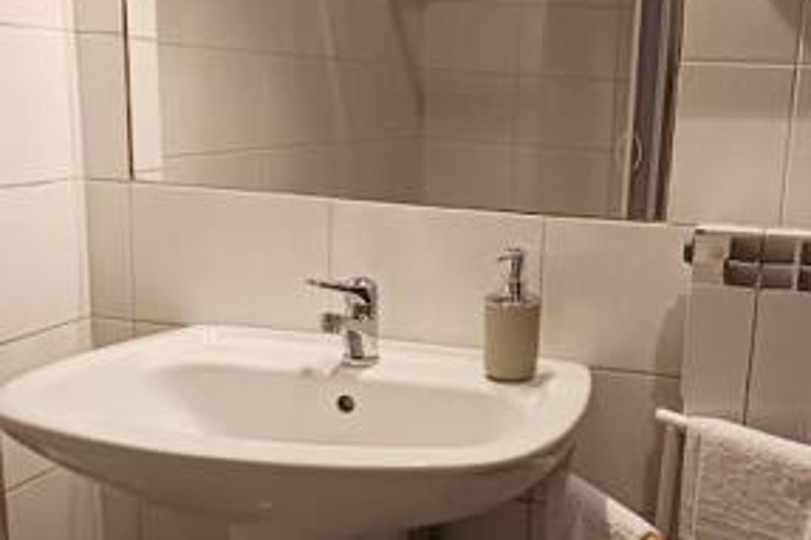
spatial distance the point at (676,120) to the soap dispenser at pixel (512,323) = 33 cm
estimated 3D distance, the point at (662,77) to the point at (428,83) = 41 cm
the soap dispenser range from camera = 173 cm
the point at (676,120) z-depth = 178 cm
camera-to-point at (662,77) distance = 181 cm
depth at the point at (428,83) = 207 cm
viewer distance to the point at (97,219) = 199 cm
